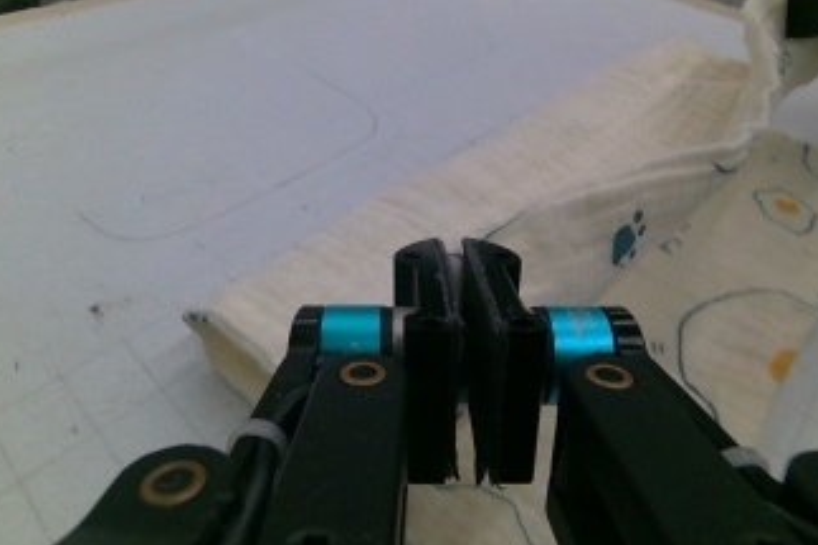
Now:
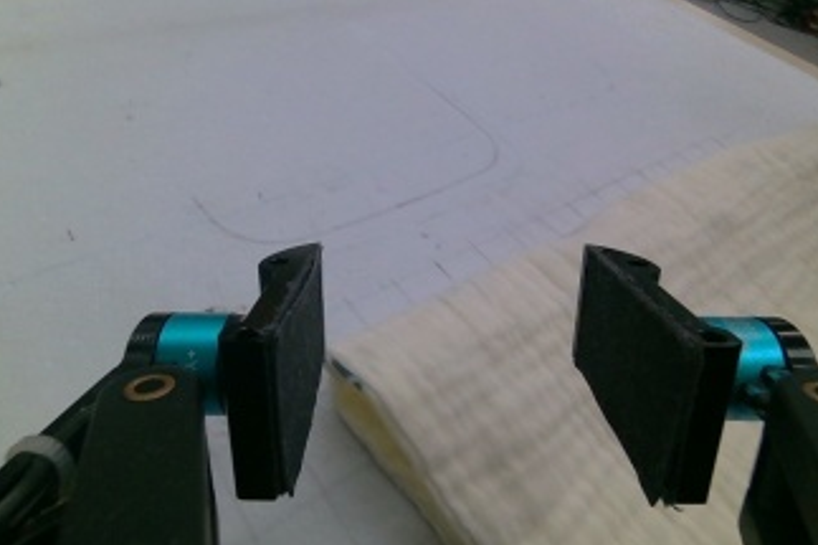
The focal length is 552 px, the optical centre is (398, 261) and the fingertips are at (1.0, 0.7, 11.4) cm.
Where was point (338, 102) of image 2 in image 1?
[220, 104]
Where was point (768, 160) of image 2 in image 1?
[621, 77]
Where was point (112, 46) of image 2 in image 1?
out of view
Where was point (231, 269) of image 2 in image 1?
[115, 268]
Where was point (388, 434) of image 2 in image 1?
[237, 349]
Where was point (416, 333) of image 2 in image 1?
[274, 275]
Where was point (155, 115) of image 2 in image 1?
[38, 144]
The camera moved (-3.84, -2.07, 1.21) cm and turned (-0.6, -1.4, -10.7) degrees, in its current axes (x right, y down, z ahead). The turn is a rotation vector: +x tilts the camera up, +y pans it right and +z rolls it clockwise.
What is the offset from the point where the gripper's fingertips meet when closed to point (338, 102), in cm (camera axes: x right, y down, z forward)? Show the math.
In image 1: (220, 104)
Lens distortion: small
With the camera's turn undone = (220, 104) rotated by (0.6, 1.4, 10.7) degrees = (267, 70)
Parallax in x = 267 - 338 = -71 px
Pixels from centre = 267 - 398 = -131 px
Depth = (focal length × move right - pixels from centre × move ahead) / parallax = (552 × (-3.84) - (-131) × 1.21) / (-71) = (-2119.68 - (-158.51)) / (-71) = -1961.17 / (-71) = 27.6 cm
Right of the camera = (x - centre x) × depth / focal length = (338 - 398) × 27.6 / 552 = -3.0 cm
Down from the camera = (y - centre y) × depth / focal length = (102 - 261) × 27.6 / 552 = -8.0 cm
From the fingertips = (right, down, depth) - fingertips = (-3.0, -8.0, 27.6) - (1.0, 0.7, 11.4) = (-4.0, -8.7, 16.2) cm
Between the fingers? no
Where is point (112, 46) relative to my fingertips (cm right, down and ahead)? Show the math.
In image 1: out of view, so can't triangulate
Estimated depth ≈ 26.6 cm
Right of the camera = (x - centre x) × depth / focal length = (112 - 398) × 26.6 / 552 = -13.8 cm
Down from the camera = (y - centre y) × depth / focal length = (46 - 261) × 26.6 / 552 = -10.4 cm
From the fingertips = (right, down, depth) - fingertips = (-13.8, -10.4, 26.6) - (1.0, 0.7, 11.4) = (-14.8, -11.1, 15.2) cm
Between the fingers? no
